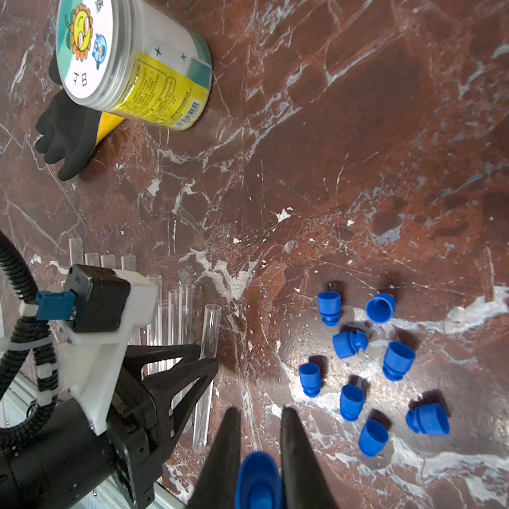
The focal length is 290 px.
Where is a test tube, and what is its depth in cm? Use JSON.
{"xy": [213, 310], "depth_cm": 27.3}
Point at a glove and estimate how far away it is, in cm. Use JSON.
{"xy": [71, 126], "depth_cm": 34.1}
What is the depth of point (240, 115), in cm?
23.4
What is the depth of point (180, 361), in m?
0.27
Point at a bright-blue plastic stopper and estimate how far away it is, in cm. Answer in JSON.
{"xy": [328, 297], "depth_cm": 19.4}
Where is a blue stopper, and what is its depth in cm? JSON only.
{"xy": [427, 421], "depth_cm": 16.8}
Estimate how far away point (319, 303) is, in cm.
20.0
